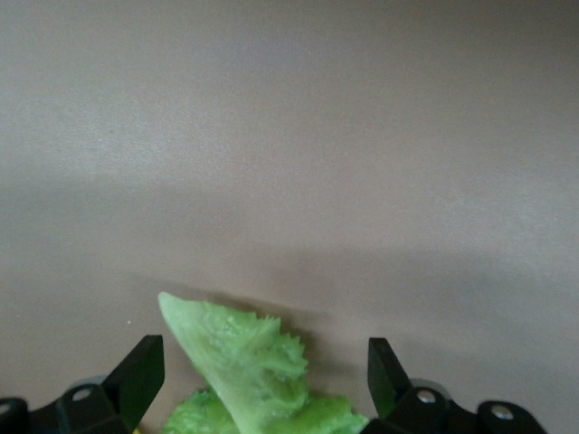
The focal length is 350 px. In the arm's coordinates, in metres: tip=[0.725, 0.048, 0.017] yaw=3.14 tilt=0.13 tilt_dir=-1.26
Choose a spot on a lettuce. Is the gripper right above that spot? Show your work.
Lettuce: at (251, 365)
Where the gripper would land: (268, 345)
Offset right in the image ~ -0.006 m
Offset up in the image ~ -0.006 m
Image right, in the arm's axes = (cos(yaw), sin(yaw)) = (cos(3.14), sin(3.14)) = (-1.000, 0.002)
Image up, in the arm's axes = (-sin(yaw), cos(yaw)) = (-0.002, -1.000)
Move = offset right * image right + offset up * image up = -0.006 * (-1.000, 0.002) + (-0.006) * (-0.002, -1.000) = (0.006, 0.006) m
Target = tip + move = (0.725, 0.048) + (0.006, 0.006) = (0.731, 0.054) m
Distance to move = sqrt(0.006**2 + 0.006**2) = 0.008 m
Lined up (within 0.02 m)? 0.008 < 0.02, so yes
